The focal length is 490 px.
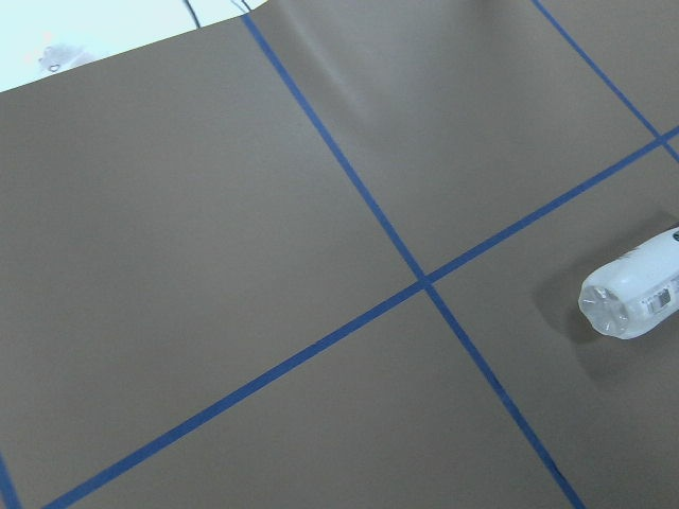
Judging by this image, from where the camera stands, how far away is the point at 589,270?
552mm

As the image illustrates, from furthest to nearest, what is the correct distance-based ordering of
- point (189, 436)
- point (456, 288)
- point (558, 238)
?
1. point (558, 238)
2. point (456, 288)
3. point (189, 436)

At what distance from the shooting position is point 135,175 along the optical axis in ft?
1.613

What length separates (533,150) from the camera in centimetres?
59.8

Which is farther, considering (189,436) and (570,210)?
(570,210)

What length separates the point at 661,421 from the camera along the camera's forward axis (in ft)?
1.645

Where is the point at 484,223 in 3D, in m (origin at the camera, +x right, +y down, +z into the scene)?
(0.161, -0.037, 0.548)

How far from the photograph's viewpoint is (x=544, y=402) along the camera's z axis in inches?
19.18

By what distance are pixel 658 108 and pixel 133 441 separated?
0.745 meters

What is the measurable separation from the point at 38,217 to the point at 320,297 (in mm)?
275

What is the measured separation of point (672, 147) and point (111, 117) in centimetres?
68.2

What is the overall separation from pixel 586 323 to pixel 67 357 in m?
0.509

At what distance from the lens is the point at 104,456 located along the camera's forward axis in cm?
40.2

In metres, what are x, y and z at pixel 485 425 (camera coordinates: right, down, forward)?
(0.139, 0.161, 0.468)

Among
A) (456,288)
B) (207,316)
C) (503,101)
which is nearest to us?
(207,316)

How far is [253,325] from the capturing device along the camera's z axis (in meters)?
0.461

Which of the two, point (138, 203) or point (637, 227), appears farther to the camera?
point (637, 227)

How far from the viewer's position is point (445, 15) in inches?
25.53

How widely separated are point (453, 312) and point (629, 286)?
16.7 centimetres

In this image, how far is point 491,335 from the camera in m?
0.502

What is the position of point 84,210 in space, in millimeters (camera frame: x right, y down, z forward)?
(-244, -44, 470)

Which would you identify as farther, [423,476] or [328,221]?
[328,221]

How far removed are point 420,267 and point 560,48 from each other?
399 millimetres
